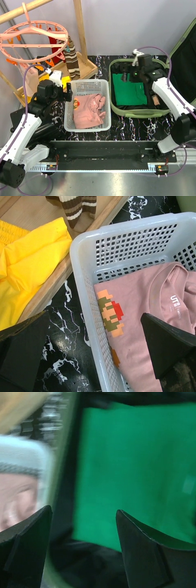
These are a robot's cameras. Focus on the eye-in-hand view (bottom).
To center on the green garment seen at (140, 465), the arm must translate right.
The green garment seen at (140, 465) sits 27 centimeters from the camera.
